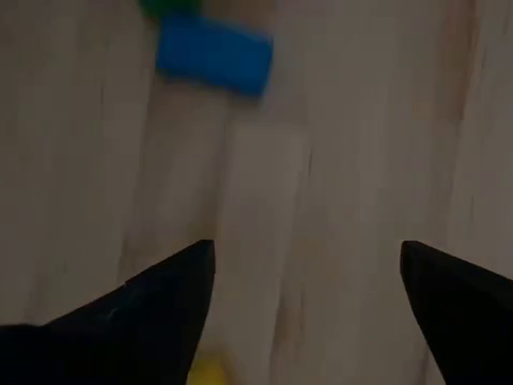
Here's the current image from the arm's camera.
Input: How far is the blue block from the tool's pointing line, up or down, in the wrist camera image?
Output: You need 6.1 centimeters up.
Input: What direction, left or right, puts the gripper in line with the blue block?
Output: Left, that's it.
